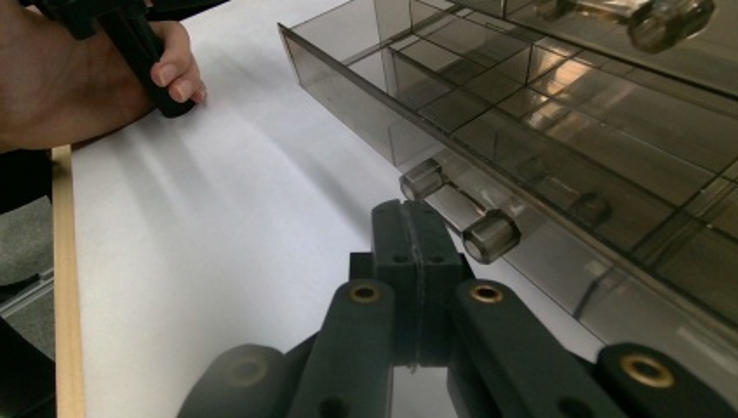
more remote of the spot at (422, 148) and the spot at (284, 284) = spot at (284, 284)
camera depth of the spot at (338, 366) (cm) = 5.3
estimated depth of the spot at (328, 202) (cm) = 18.2
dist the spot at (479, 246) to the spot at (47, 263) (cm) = 159.0
